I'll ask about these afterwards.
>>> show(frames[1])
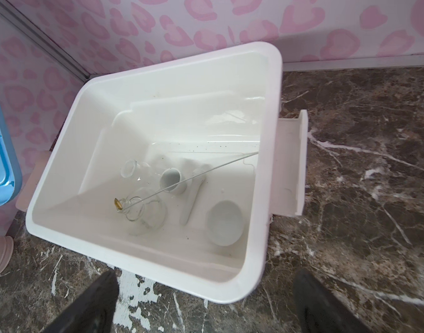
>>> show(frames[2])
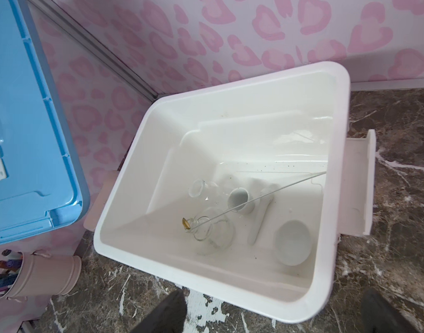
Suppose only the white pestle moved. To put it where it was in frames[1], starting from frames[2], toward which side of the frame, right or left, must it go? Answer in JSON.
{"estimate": "left"}
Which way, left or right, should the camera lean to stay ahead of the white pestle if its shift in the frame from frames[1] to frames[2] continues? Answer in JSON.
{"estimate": "right"}
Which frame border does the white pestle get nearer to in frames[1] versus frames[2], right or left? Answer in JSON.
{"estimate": "left"}
